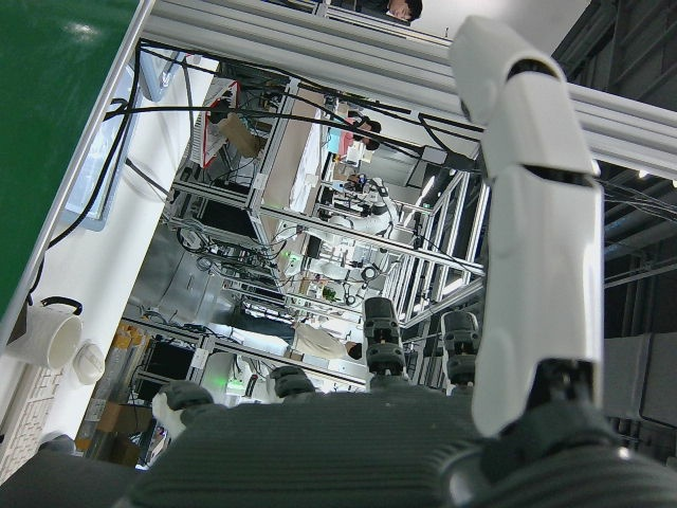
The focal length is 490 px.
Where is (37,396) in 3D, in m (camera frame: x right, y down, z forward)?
(-0.506, 0.232, 0.816)

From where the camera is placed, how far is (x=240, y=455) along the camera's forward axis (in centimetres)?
9.9

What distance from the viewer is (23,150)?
0.276 m

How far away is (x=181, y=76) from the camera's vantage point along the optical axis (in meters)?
1.070

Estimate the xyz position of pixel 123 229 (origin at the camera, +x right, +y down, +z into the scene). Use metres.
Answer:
(-0.443, -0.058, 1.003)

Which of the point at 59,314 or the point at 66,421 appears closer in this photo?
the point at 59,314

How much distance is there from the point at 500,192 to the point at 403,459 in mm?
60

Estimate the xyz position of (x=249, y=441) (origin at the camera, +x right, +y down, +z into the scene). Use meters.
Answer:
(-0.019, 0.039, 0.102)

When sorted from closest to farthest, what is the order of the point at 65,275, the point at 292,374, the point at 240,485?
the point at 240,485 → the point at 292,374 → the point at 65,275

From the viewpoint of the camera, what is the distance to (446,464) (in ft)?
0.318

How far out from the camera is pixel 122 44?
33.7cm

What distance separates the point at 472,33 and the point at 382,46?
407mm

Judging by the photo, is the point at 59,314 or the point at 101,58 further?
the point at 59,314

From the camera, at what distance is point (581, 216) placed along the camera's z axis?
98mm

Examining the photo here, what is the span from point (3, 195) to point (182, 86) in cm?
91.4

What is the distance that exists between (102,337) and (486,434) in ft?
3.564

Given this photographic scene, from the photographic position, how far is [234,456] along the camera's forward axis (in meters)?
0.098

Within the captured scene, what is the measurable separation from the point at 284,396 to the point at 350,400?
0.413 feet

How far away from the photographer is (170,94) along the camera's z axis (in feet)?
3.447

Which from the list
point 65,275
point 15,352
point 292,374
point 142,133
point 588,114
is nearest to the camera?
point 292,374

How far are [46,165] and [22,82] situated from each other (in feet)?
0.164

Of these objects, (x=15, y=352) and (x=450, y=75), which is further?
(x=15, y=352)

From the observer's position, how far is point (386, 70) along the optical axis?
0.499 metres
